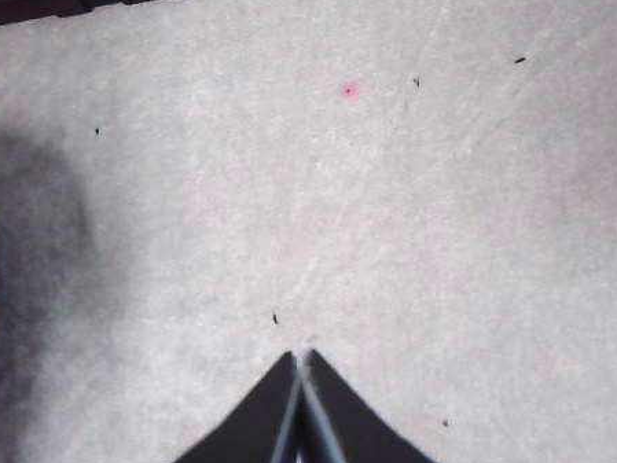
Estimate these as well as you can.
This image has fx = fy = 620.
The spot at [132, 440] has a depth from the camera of 34.7 cm.
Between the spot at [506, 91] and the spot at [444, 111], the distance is 3.2 cm.
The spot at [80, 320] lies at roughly 36.7 cm from the camera.
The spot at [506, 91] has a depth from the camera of 31.9 cm.
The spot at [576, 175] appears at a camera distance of 30.4 cm.
